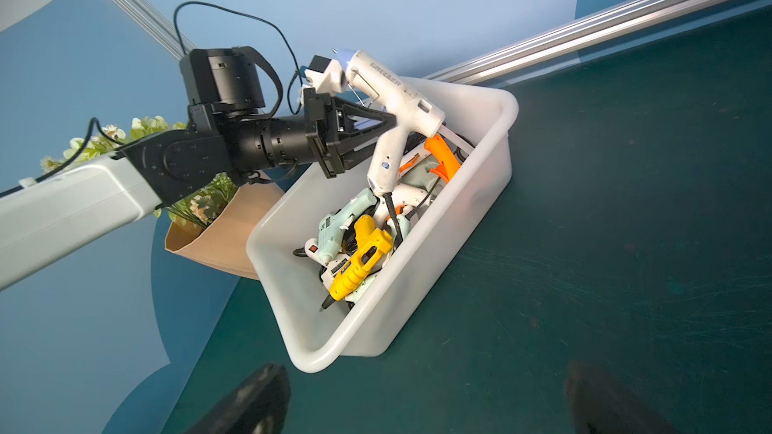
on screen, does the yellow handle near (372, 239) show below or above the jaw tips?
Above
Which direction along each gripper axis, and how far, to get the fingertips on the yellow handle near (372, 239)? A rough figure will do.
7 centimetres left, then 13 centimetres down, then 30 centimetres forward
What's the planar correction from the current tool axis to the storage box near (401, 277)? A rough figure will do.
3 centimetres left, then 13 centimetres down
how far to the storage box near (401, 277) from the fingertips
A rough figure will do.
About 26 centimetres
